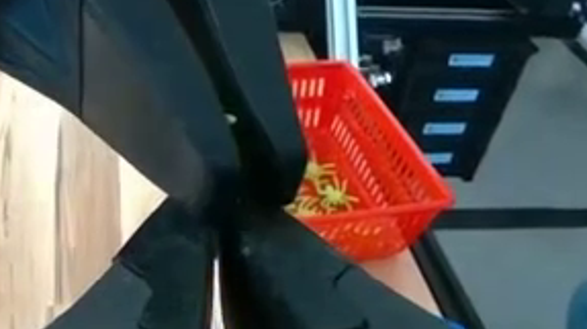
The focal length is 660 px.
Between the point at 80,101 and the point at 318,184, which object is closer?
the point at 80,101

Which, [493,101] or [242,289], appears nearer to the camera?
[242,289]

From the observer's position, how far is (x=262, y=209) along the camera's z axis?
93 mm

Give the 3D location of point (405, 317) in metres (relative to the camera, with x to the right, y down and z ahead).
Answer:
(0.010, 0.014, 0.067)

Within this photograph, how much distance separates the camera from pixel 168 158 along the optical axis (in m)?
0.093

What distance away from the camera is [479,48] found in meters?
0.703

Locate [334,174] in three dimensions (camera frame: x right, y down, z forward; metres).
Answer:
(0.027, 0.007, 0.495)

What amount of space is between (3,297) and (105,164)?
0.424 feet

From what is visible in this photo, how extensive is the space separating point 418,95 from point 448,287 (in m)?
0.322

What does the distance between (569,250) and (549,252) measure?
0.057 meters

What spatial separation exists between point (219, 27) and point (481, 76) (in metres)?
0.662

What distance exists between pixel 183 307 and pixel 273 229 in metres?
0.023

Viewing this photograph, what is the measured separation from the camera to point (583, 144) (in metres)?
2.180

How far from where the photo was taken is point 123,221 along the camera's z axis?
0.424 m

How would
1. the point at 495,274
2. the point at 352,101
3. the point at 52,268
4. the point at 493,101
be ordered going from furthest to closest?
1. the point at 495,274
2. the point at 493,101
3. the point at 352,101
4. the point at 52,268

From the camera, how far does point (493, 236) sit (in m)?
1.775

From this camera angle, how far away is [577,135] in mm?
2216

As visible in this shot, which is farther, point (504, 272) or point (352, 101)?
point (504, 272)

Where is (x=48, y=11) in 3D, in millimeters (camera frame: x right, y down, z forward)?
(-42, -27, 108)

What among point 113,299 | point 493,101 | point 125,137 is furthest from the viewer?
point 493,101

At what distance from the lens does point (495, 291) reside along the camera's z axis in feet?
5.369

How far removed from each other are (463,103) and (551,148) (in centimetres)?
149.7

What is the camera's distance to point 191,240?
0.263ft
